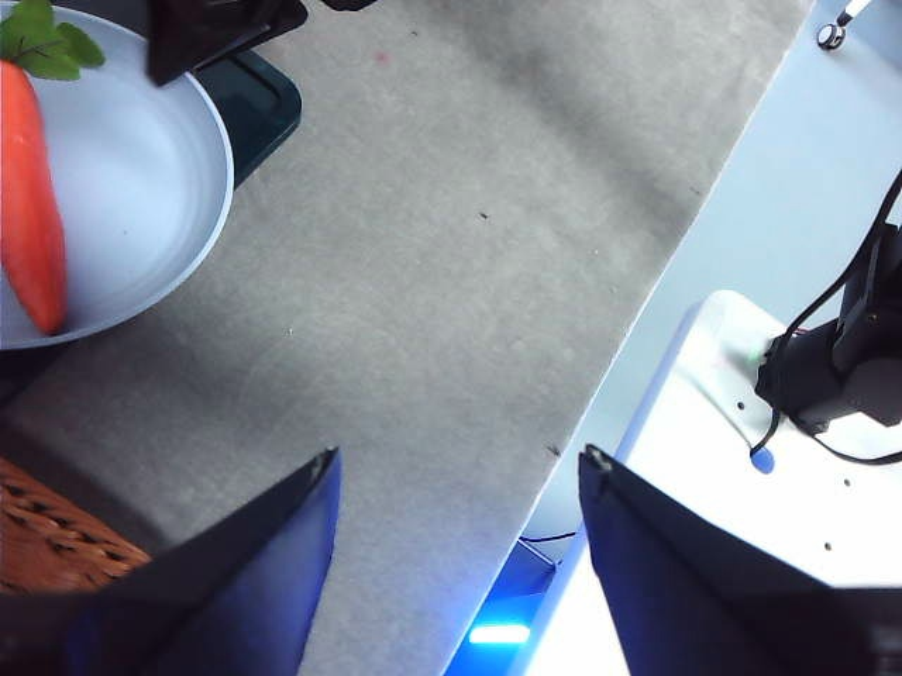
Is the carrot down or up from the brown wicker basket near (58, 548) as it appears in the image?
up
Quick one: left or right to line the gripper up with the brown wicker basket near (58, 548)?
left
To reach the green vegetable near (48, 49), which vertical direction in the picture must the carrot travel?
up
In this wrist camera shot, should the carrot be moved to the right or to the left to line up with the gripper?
right
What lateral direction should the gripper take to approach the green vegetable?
left
